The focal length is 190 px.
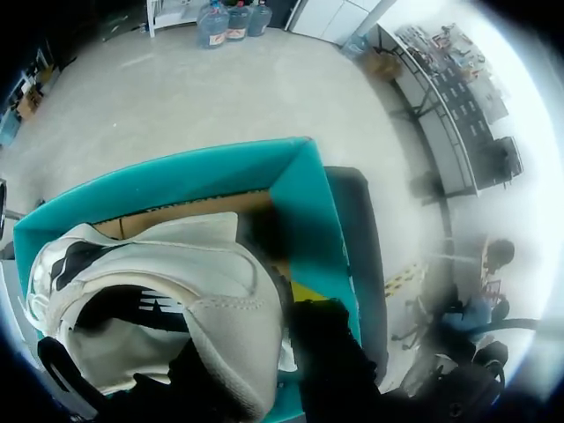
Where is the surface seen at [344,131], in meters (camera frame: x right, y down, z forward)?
(0.569, -0.678, 1.382)

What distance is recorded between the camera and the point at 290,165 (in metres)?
0.201

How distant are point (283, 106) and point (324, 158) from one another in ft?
1.678

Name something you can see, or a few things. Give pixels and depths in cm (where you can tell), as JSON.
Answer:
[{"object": "shoebox", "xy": [221, 176], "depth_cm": 18.8}, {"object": "sneaker", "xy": [167, 299]}]

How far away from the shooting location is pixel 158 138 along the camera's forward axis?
95.7 cm

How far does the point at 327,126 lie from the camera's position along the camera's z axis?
1.337 metres

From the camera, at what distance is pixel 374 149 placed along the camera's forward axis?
4.795ft

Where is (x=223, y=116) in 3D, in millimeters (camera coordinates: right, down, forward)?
(-357, -648, 1105)

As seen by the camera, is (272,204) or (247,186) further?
(272,204)

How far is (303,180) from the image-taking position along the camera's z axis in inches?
7.21

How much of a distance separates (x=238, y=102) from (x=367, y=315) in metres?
1.389

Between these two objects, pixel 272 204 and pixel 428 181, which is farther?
pixel 428 181

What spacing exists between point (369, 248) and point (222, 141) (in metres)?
1.043

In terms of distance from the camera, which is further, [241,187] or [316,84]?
[316,84]

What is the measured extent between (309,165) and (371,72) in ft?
8.745

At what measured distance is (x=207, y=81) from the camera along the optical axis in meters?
1.111

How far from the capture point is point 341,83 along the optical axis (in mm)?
1520

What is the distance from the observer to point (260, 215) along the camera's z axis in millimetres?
283
